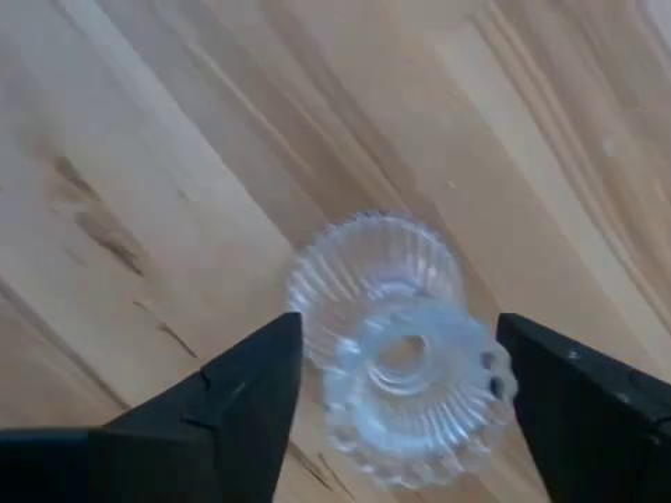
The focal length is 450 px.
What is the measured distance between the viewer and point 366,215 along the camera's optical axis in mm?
181

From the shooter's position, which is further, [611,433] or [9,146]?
[9,146]

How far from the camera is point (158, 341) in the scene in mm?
185

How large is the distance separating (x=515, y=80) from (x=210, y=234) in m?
0.136

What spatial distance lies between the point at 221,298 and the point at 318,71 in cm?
9.7

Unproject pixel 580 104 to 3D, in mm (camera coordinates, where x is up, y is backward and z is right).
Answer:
(61, -177, 101)

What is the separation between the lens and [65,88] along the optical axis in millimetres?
174

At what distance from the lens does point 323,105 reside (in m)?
0.177

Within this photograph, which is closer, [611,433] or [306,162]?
[611,433]

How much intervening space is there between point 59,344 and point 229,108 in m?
0.115

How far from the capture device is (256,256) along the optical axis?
18.3 cm

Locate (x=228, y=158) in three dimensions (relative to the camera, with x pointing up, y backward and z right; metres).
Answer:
(0.036, -0.178, -0.041)

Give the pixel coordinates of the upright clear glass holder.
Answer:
[397, 355]

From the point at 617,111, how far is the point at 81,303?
23.0cm

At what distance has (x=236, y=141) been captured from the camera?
178mm

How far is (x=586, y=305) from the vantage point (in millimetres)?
187

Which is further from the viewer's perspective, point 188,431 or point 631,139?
point 631,139

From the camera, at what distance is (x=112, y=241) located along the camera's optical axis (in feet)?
0.591
